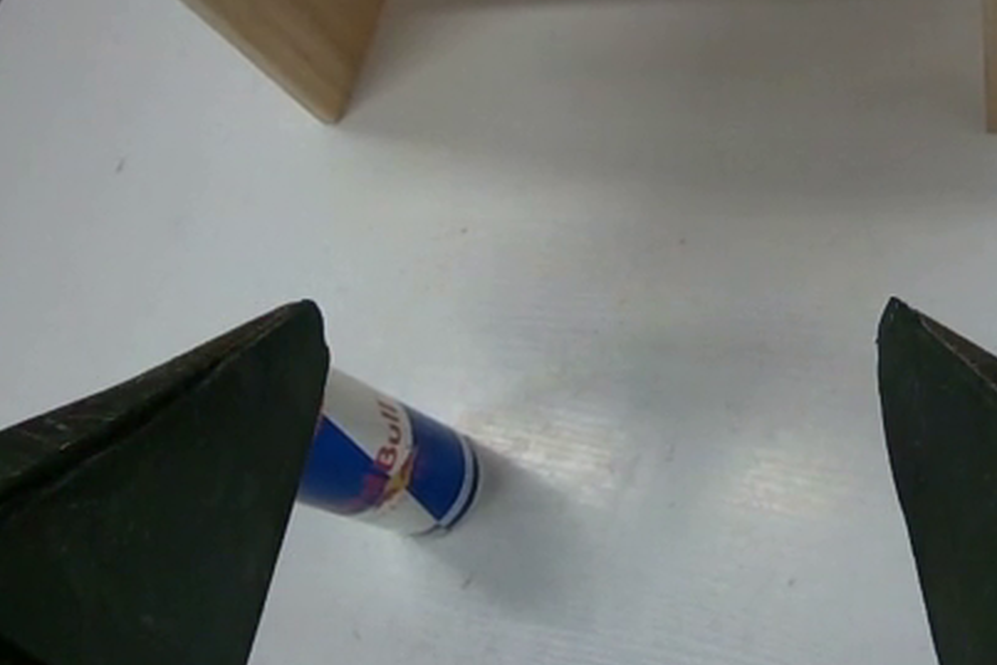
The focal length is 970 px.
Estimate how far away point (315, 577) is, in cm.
46.0
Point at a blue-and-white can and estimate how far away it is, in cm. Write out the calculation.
Location: (389, 465)
Opposite edges: (373, 523), (411, 408)
Span in pixels = √((411 − 373)² + (523 − 408)²) = 121 px
Real span ≈ 4.9 cm
Distance = focal length × real span ÷ span in pixels = 970 × 4.9 ÷ 121 = 39.3 cm
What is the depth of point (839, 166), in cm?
46.3
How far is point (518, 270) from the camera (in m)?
0.50
